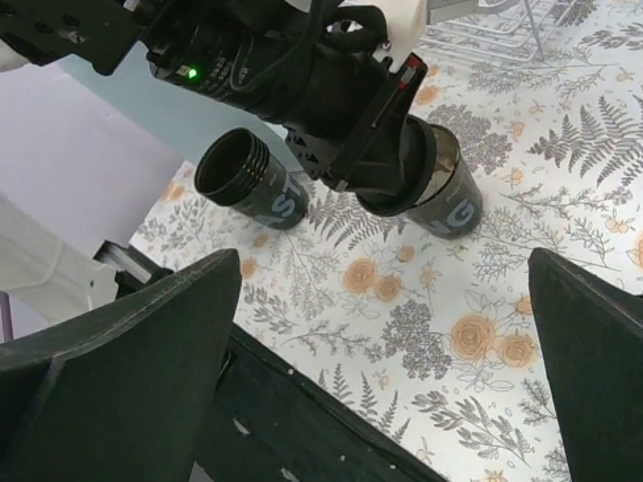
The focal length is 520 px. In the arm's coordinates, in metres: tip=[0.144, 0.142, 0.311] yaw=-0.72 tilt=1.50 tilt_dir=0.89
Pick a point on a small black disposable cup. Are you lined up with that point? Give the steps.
Small black disposable cup: at (238, 176)
Where the gripper would land if it went straight down: (604, 437)
Error right in the picture: about -0.291 m
Error up in the picture: about 0.266 m
Picture right, in the arm's axes = (cos(yaw), sin(yaw)) = (cos(-0.72), sin(-0.72)) = (0.752, -0.659)
Picture up, in the arm's axes = (-sin(yaw), cos(yaw)) = (0.659, 0.752)
Move = error right * picture right + error up * picture up = -0.291 * (0.752, -0.659) + 0.266 * (0.659, 0.752) = (-0.044, 0.392) m
Goal = tip + move = (0.144, 0.142) + (-0.044, 0.392) = (0.100, 0.534) m
Length of the move = sqrt((-0.044)^2 + 0.392^2) = 0.394 m
Lined up (within 0.02 m)? 0.394 >= 0.02, so no
